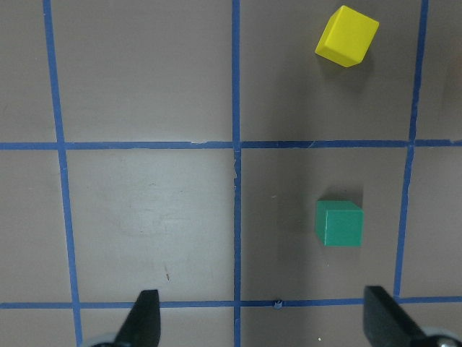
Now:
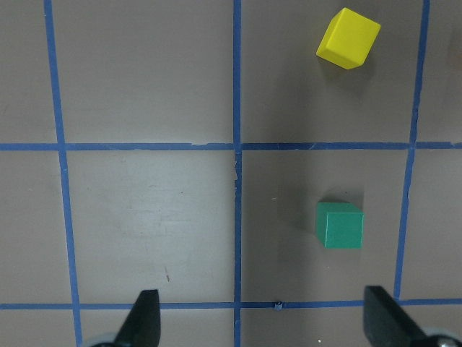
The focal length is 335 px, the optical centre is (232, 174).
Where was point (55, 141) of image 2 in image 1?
[54, 140]
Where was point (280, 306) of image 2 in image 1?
[280, 304]
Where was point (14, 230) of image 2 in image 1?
[14, 229]
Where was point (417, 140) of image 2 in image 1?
[416, 138]
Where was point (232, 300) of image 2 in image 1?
[231, 298]
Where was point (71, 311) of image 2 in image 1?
[71, 310]
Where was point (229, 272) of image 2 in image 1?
[229, 270]
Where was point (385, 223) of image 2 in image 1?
[384, 220]
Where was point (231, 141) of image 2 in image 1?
[230, 139]
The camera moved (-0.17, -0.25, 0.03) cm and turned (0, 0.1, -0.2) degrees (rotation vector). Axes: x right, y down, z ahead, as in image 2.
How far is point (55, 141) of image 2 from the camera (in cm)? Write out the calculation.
Match in image 1: (54, 140)
Lens distortion: small
Corrected for the turn = (54, 140) rotated by (0, -0.1, 0.2) degrees = (53, 139)
Shift in x = 53 - 55 = -2 px, too small to triangulate
Depth ≈ 45.1 cm
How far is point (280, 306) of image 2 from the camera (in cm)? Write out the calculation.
Match in image 1: (280, 304)
Lens distortion: small
Corrected for the turn = (280, 304) rotated by (0, -0.1, 0.2) degrees = (279, 304)
Shift in y = 304 - 306 = -2 px, too small to triangulate
Depth ≈ 50.0 cm
